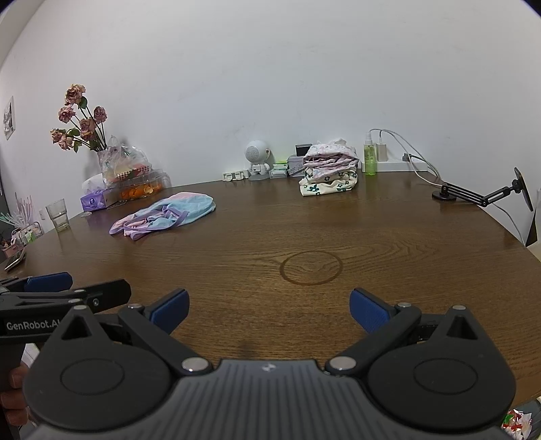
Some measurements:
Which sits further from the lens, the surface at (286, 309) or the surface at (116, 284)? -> surface at (286, 309)
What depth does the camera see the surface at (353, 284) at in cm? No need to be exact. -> 26
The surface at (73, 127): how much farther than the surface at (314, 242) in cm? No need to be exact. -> 47
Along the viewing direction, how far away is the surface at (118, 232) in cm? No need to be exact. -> 55
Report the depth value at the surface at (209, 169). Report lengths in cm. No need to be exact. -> 93
